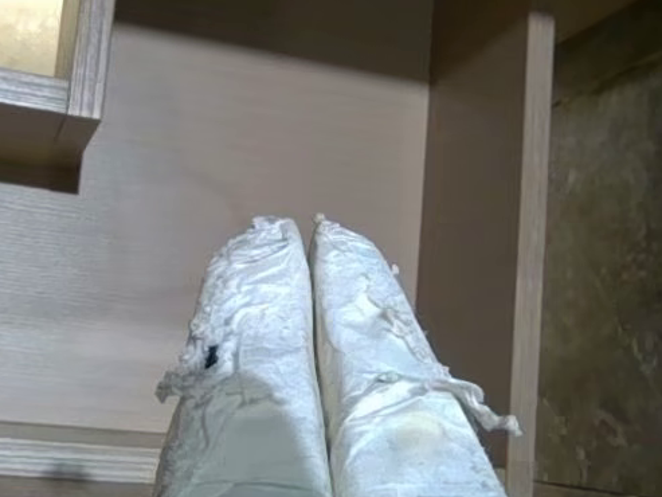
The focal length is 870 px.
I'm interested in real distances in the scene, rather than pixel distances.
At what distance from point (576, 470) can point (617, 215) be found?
0.190 meters

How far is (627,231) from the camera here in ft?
2.121

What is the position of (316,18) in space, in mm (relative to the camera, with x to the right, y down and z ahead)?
(-13, -162, 628)

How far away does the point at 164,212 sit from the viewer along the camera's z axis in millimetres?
566

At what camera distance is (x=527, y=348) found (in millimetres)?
542

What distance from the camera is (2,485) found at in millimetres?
370

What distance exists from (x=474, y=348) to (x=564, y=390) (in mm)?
146

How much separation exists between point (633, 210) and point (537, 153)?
0.406ft

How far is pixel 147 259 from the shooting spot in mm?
557

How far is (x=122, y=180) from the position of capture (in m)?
0.556

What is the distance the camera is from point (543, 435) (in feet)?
2.286

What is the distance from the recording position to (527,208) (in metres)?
0.551

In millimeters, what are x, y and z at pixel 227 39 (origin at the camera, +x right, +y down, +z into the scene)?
(-72, -142, 599)

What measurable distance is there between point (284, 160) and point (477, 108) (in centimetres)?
13.3

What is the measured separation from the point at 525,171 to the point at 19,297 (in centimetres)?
32.1

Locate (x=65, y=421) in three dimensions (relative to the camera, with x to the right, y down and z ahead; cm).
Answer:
(-16.6, 10.8, 52.2)

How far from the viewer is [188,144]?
1.896 ft
